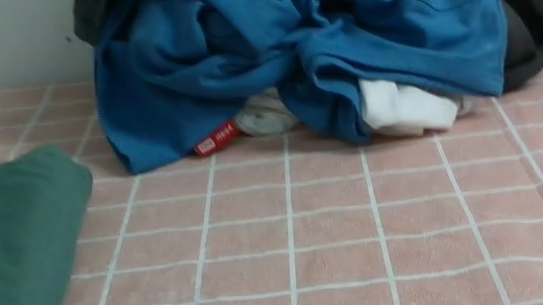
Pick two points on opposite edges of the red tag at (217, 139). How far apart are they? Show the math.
Physical span ≈ 3.2 cm
Endpoints: (198, 155), (236, 125)
Span in pixels = √((236 - 198)² + (155 - 125)²) = 48 px
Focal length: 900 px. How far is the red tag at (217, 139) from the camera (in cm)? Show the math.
Distance from the camera = focal length × physical span / span in pixels = 900 × 3.2 / 48 = 60.0 cm
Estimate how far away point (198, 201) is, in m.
0.53
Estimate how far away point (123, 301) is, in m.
0.45
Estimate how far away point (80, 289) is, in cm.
46.3
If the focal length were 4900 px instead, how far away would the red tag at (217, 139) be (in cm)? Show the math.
Distance from the camera = focal length × physical span / span in pixels = 4900 × 3.2 / 48 = 326.7 cm
